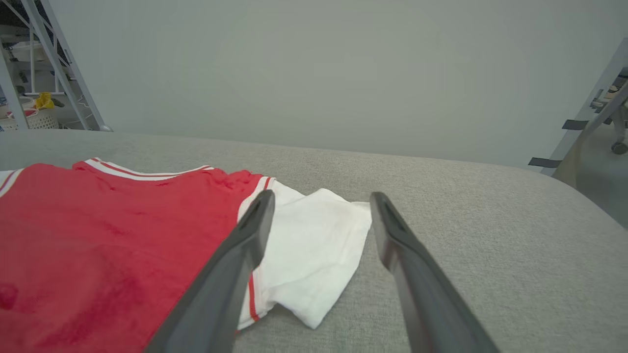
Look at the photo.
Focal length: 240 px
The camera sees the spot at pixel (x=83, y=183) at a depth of 10.1 inches.
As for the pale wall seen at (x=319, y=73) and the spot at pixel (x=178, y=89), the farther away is the spot at pixel (x=178, y=89).
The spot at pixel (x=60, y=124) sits 49.6 inches from the camera.
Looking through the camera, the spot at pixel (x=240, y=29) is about 19.0 inches away.
